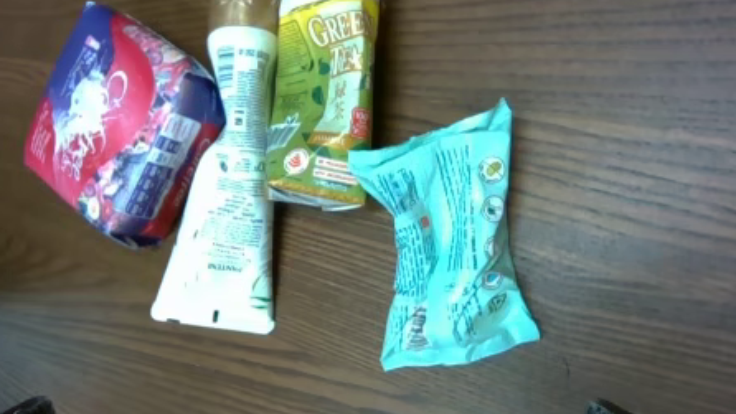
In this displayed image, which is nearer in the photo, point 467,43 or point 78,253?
point 467,43

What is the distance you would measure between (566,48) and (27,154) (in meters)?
0.367

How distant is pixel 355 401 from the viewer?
315 millimetres

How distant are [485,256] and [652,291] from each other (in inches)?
3.14

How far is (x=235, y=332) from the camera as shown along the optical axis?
1.158 ft

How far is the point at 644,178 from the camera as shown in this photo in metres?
0.269

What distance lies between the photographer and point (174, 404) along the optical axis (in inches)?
14.49

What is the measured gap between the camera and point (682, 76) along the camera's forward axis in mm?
267

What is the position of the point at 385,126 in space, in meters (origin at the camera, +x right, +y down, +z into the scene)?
(0.009, -0.048, 0.324)

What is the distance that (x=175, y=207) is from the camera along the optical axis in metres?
0.359

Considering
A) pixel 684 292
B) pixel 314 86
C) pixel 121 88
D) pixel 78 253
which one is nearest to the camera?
pixel 684 292

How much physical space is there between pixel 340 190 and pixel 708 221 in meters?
0.172

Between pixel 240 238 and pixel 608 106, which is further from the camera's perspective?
pixel 240 238

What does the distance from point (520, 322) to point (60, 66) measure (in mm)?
343

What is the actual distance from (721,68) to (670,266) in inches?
3.65

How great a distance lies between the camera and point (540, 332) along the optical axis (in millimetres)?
279

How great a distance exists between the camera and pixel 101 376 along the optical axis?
1.313 feet

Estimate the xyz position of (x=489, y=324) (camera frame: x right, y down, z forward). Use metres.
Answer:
(0.059, 0.058, 0.268)

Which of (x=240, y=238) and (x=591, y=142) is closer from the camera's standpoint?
(x=591, y=142)

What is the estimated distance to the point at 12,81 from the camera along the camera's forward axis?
0.475 metres

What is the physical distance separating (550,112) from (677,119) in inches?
2.20

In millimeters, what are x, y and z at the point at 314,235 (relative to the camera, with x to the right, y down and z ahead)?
(-35, 18, 336)

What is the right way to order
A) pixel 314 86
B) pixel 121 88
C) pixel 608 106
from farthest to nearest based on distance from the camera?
pixel 121 88 > pixel 314 86 > pixel 608 106
